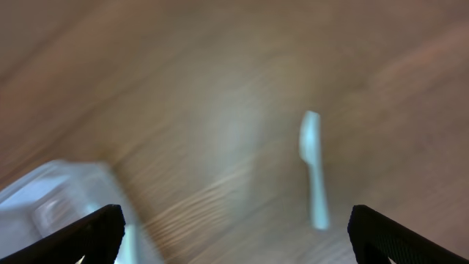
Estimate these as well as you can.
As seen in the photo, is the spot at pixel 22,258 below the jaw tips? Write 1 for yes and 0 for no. 1.
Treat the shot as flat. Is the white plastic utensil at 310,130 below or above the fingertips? Above.
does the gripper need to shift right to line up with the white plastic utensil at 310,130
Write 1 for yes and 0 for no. 1
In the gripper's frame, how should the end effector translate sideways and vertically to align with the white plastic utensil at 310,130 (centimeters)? Right: 11.6 cm, down: 7.8 cm.
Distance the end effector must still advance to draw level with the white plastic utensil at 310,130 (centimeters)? 25.6 cm.
